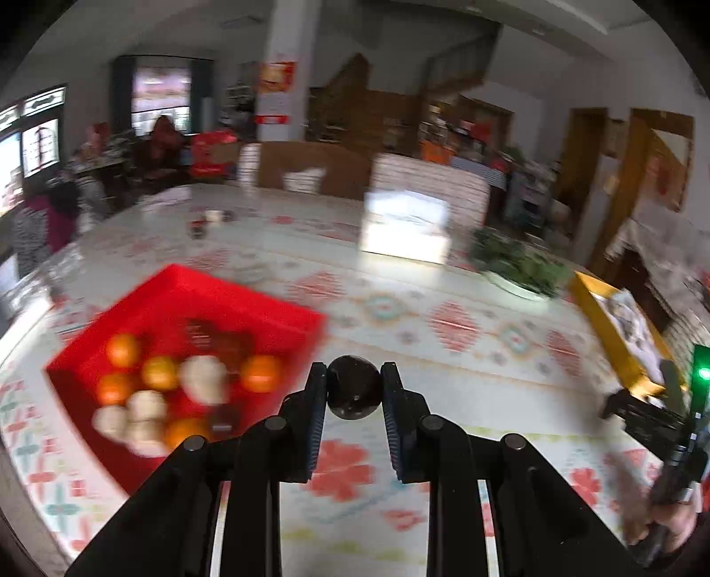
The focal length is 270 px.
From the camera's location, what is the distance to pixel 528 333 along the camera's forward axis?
0.327 metres

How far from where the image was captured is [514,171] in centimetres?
302.4

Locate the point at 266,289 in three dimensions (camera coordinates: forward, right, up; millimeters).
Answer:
(337, -112, 12)

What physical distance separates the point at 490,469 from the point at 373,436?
0.151 metres

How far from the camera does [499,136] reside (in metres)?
3.435

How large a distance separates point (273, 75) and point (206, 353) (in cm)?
267.4

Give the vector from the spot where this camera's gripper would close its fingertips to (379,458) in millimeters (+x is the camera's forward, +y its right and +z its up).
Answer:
(53, 19, -87)

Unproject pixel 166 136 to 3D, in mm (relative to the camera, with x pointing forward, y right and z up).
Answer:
(2255, -2250, 1949)

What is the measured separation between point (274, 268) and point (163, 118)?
138.86 inches

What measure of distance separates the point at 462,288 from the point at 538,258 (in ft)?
0.578

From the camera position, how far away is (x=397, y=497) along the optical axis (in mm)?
157

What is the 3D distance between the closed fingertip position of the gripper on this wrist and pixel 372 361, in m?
0.139

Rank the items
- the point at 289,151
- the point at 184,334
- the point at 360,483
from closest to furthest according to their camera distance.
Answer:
1. the point at 360,483
2. the point at 184,334
3. the point at 289,151

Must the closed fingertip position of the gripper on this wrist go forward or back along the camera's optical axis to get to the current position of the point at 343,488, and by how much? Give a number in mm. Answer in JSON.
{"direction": "forward", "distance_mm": 30}

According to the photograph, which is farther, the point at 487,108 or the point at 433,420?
the point at 487,108

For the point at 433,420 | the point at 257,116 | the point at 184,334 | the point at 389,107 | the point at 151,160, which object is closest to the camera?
the point at 433,420

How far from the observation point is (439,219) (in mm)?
434

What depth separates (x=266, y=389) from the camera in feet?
0.664

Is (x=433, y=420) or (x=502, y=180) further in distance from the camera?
(x=502, y=180)

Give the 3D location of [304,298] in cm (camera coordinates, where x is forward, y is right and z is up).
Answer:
(33.2, -6.1, 0.0)

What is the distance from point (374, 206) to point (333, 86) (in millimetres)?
3778

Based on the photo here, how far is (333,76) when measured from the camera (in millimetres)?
2995

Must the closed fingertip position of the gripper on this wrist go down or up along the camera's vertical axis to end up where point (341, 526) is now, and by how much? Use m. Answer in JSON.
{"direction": "down", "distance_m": 0.118}

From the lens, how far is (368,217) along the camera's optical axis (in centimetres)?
42.7

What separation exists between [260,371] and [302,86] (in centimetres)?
281.9

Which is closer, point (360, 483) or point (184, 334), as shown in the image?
point (360, 483)

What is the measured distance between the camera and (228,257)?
0.392 m
